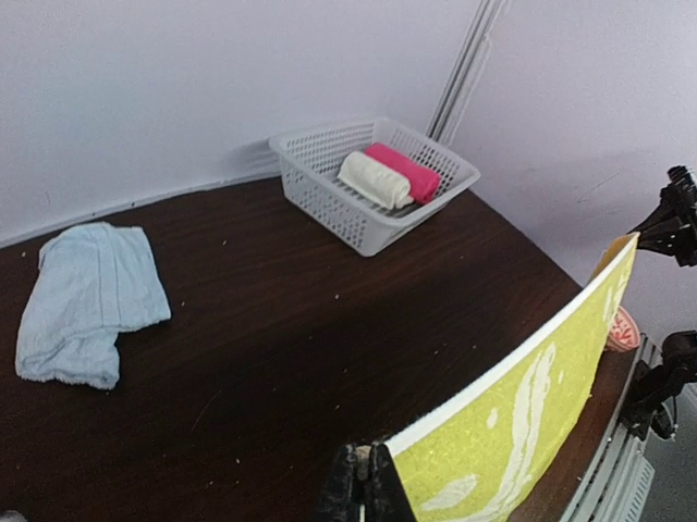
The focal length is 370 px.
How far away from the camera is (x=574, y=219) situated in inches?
28.77

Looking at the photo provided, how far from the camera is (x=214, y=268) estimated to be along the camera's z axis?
1.519 feet

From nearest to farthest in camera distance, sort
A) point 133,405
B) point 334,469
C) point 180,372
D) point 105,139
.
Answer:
point 334,469
point 133,405
point 180,372
point 105,139

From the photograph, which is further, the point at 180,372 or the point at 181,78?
the point at 181,78

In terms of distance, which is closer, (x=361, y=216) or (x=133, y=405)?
(x=133, y=405)

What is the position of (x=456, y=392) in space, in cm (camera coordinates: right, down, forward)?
(12.5, 15.1, 43.3)

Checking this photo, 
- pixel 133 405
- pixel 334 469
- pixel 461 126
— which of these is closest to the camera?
pixel 334 469

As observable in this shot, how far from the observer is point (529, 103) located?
726 millimetres

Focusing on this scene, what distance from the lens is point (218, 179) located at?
615 millimetres

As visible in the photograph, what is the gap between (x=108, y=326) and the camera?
324 millimetres

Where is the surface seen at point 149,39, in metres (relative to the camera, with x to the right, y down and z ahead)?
(-0.277, -0.310, 0.367)

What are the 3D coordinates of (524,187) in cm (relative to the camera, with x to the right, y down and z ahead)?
(40.1, -20.3, 80.4)

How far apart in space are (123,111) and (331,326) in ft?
1.39

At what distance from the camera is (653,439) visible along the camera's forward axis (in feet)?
1.45

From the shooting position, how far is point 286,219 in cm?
57.7

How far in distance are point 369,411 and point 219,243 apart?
30.9 cm

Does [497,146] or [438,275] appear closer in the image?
[438,275]

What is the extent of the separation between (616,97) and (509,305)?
50.4cm

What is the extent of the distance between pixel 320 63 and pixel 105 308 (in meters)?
0.52

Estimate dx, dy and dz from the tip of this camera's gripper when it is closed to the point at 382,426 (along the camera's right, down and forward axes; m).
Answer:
(0.026, 0.115, 0.281)

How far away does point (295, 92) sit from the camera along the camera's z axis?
590 millimetres

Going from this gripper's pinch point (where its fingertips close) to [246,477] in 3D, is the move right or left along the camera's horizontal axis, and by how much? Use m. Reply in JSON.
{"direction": "left", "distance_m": 0.104}

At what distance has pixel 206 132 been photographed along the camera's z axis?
53.2 cm

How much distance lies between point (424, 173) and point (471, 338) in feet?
1.09

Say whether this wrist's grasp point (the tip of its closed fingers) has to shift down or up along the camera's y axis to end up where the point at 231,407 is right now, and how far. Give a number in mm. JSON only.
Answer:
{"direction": "down", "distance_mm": 85}

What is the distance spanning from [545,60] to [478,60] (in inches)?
6.91

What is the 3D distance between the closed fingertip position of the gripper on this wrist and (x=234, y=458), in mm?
273
